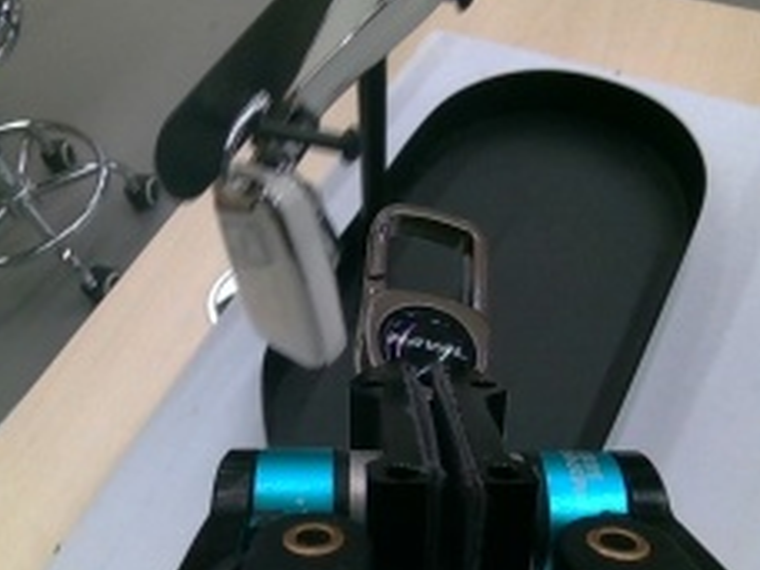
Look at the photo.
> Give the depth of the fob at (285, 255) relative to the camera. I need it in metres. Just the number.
0.205
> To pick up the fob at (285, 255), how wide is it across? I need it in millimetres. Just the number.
32
